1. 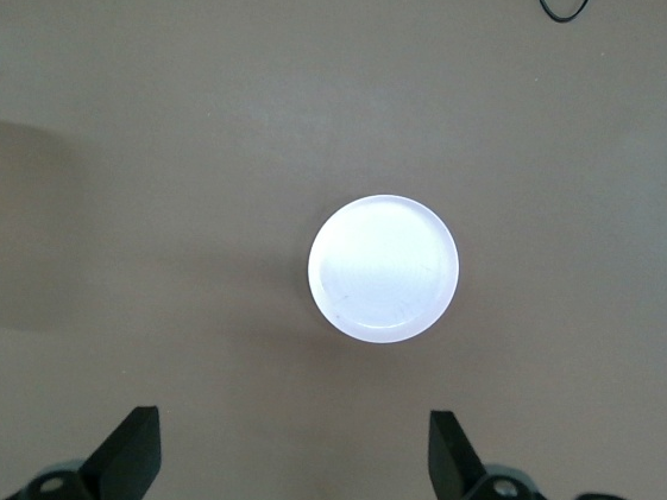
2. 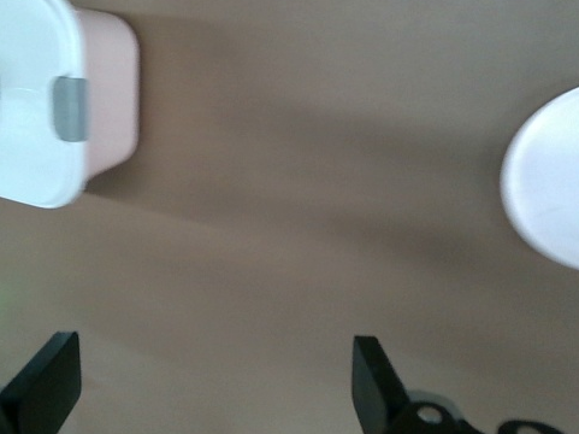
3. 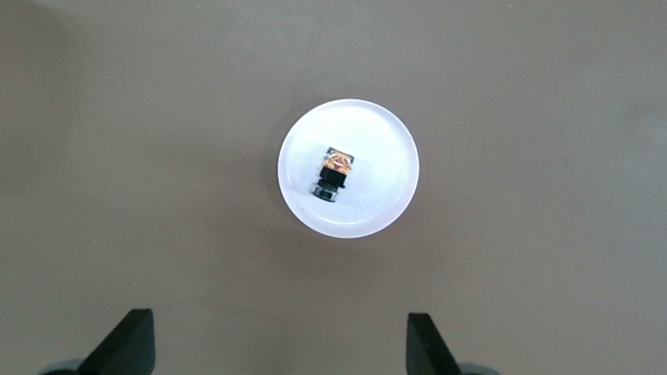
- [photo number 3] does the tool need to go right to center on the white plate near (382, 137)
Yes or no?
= yes
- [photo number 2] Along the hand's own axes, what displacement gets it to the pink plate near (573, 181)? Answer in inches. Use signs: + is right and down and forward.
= [12.7, -0.9, 11.0]
